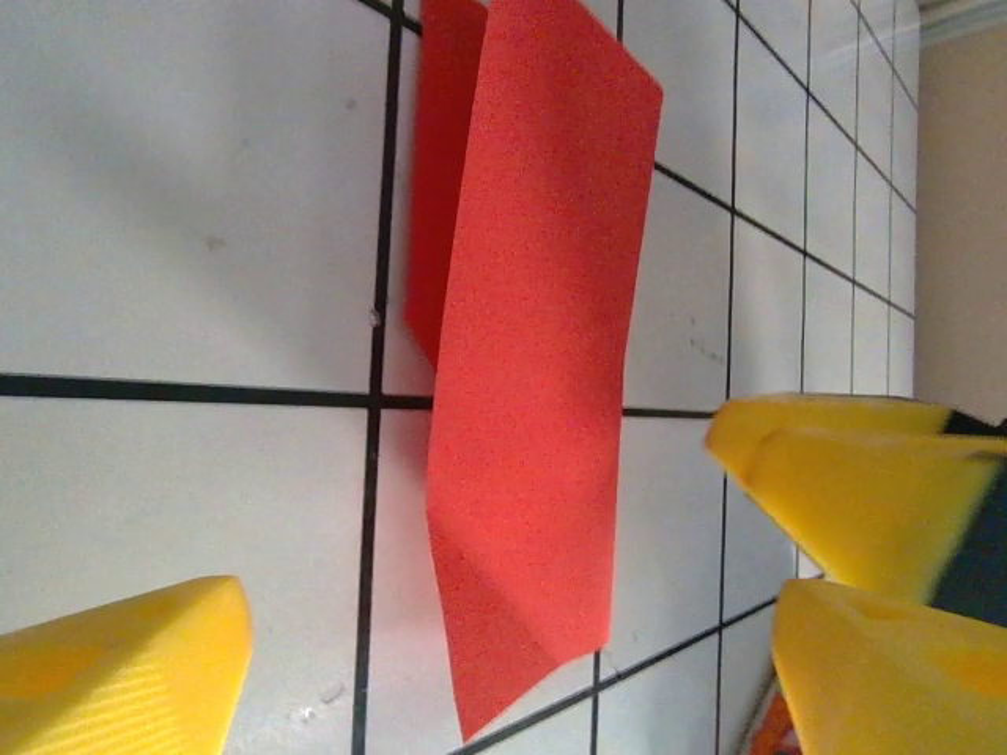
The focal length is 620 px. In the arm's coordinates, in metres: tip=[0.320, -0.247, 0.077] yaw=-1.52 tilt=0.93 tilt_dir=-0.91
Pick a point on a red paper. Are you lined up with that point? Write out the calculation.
Red paper: pixel (543, 255)
Going straight down, the gripper lands at: (286, 537)
Gap right in the picture ≈ 0.083 m
Gap up in the picture ≈ 0.075 m
Picture right, in the arm's axes = (cos(yaw), sin(yaw)) = (cos(-1.52), sin(-1.52)) = (0.051, -0.999)
Picture up, in the arm's axes = (-sin(yaw), cos(yaw)) = (0.999, 0.051)
Move = gap right × picture right + gap up × picture up = 0.083 × (0.051, -0.999) + 0.075 × (0.999, 0.051) = (0.079, -0.079) m
New position = tip + move = (0.320, -0.247) + (0.079, -0.079) = (0.399, -0.326) m
Length of the move = √(0.079² + (-0.079)²) = 0.112 m
Lined up (within 0.02 m)? 0.112 ≥ 0.02, so no
